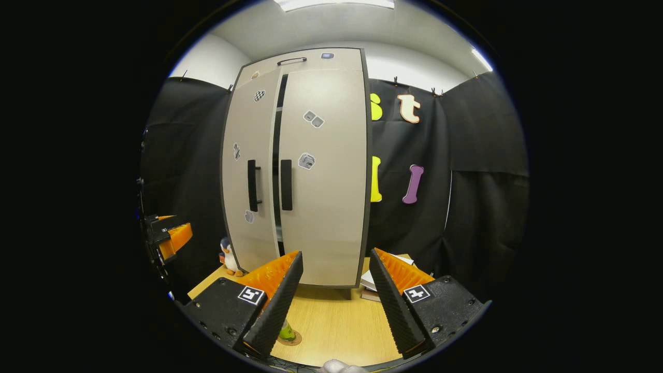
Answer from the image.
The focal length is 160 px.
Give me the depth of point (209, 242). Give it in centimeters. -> I'd say 72.2 centimeters.
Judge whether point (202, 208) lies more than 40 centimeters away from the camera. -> Yes.
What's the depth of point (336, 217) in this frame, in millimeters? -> 419 millimeters, roughly.
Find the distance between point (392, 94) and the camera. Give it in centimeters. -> Its depth is about 79.6 centimeters.
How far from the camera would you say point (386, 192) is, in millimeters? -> Roughly 959 millimeters.
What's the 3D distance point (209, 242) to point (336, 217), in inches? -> I get 35.7 inches.
